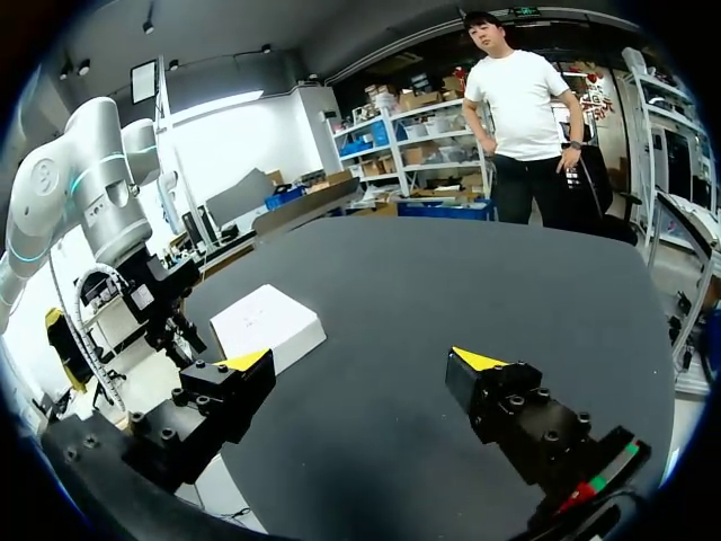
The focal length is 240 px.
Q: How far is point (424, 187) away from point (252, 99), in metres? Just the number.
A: 3.0
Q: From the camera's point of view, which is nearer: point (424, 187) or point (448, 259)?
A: point (448, 259)
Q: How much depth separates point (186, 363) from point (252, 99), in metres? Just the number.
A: 2.4
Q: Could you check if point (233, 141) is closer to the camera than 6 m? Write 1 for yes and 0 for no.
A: 1
